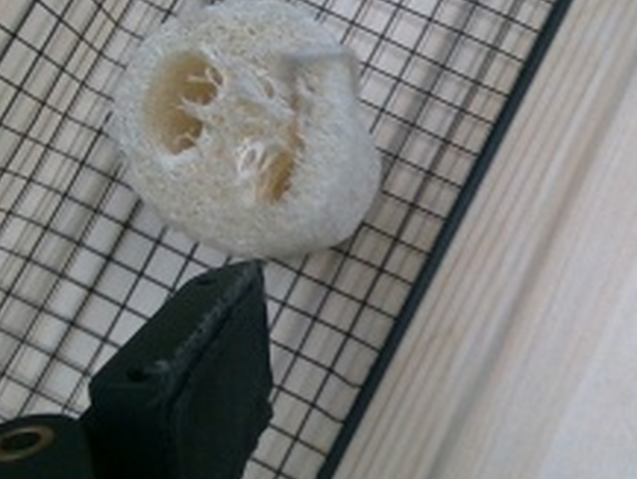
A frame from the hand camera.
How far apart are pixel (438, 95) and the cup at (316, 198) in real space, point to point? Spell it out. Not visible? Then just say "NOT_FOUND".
NOT_FOUND
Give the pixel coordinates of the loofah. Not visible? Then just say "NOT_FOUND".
(245, 130)
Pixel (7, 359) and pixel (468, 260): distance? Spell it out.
seventeen centimetres
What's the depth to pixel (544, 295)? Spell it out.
twenty-one centimetres
